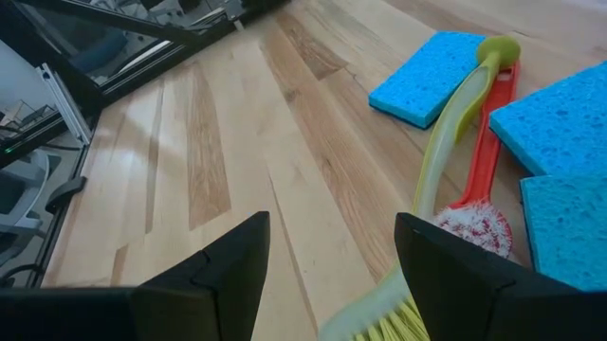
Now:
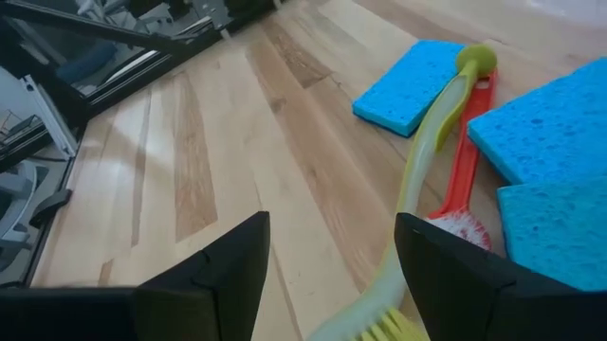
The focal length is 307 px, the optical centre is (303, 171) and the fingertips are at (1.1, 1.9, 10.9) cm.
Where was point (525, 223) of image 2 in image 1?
[550, 214]
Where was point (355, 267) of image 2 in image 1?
[371, 258]
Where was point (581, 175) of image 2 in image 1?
out of view
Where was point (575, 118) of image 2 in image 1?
[602, 110]
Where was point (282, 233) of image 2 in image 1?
[295, 223]
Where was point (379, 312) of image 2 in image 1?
[397, 301]
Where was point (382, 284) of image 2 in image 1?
[397, 275]
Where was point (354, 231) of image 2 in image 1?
[370, 222]
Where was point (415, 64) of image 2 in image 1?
[434, 56]
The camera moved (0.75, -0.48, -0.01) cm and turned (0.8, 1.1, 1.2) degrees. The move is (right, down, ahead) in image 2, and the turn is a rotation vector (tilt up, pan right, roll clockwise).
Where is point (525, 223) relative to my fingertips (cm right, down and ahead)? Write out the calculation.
Same point in image 1: (550, 214)
Lens distortion: small
Without the rotation = (550, 214) rotated by (-0.8, -1.1, -1.2) degrees = (542, 213)
Shift in x = 542 - 525 = 17 px
Pixels from centre = 542 - 303 = 239 px
Depth = (focal length × move right - pixels from centre × move ahead) / shift = (307 × 0.75 - 239 × (-0.01)) / 17 = (230.25 - (-2.39)) / 17 = 232.64 / 17 = 13.7 cm
Right of the camera ≈ 10.1 cm
Down from the camera ≈ 2.3 cm
Offset = (right, down, depth) - fingertips = (10.1, 2.3, 13.7) - (1.1, 1.9, 10.9) = (9.0, 0.4, 2.8) cm
Between the fingers? no
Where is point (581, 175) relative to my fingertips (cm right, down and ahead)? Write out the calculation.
Same point in image 1: out of view, so can't triangulate
Depth by eye ≈ 14.9 cm
Right of the camera ≈ 13.7 cm
Down from the camera ≈ 0.2 cm
Offset = (right, down, depth) - fingertips = (13.7, 0.2, 14.9) - (1.1, 1.9, 10.9) = (12.6, -1.7, 4.0) cm
Between the fingers? no
